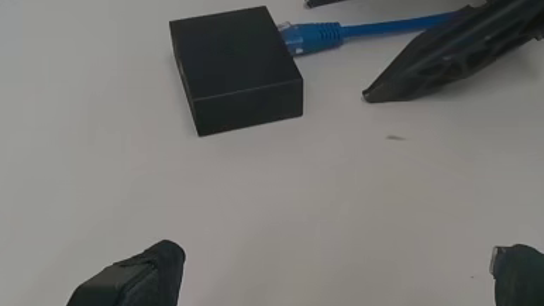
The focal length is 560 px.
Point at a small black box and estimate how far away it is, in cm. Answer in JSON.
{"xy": [241, 79], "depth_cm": 21.2}
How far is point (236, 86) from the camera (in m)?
0.21
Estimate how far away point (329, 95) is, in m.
0.23
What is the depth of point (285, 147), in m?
0.21
